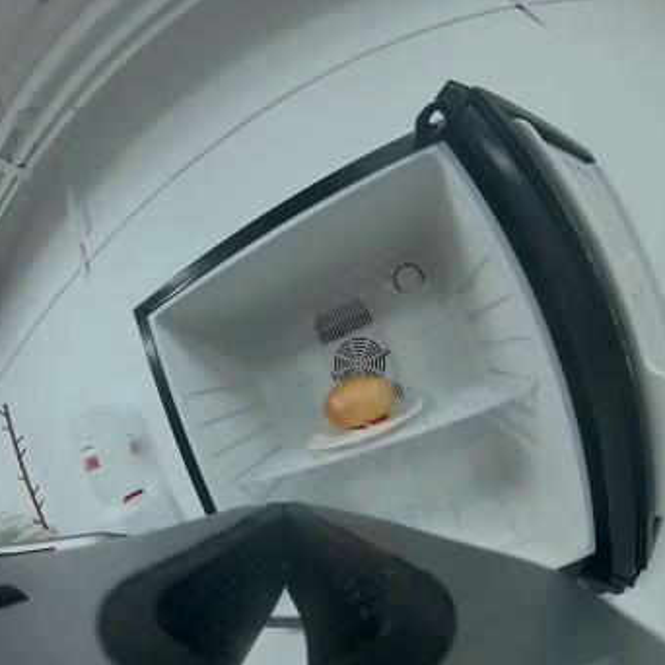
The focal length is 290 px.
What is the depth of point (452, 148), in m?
0.209
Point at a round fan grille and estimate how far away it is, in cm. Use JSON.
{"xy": [360, 356], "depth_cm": 45.0}
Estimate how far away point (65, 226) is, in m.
1.479
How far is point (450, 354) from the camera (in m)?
0.403
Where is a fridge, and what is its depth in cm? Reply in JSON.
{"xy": [473, 263], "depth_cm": 27.1}
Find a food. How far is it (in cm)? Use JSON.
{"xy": [360, 403], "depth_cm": 34.3}
